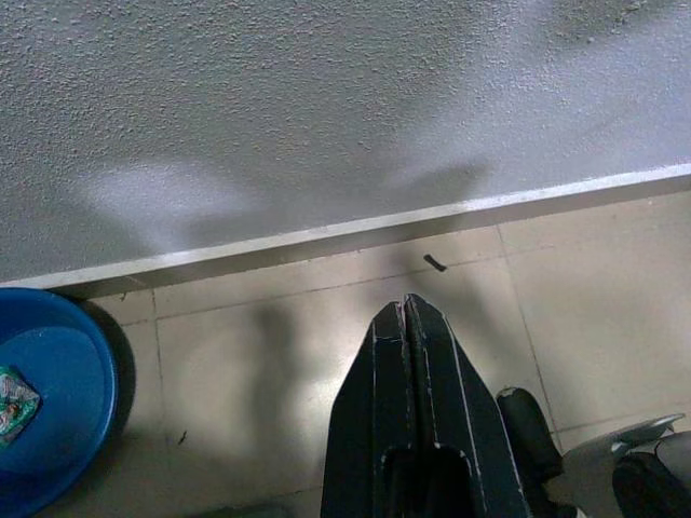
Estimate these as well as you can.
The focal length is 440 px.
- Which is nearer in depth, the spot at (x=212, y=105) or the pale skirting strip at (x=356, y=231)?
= spot at (x=212, y=105)
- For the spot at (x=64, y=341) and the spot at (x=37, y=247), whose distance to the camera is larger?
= spot at (x=64, y=341)
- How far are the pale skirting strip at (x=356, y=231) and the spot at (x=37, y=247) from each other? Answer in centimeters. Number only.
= 39.4
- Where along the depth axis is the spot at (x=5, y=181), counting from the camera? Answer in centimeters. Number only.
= 35.6
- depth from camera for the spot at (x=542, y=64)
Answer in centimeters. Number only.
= 34.4
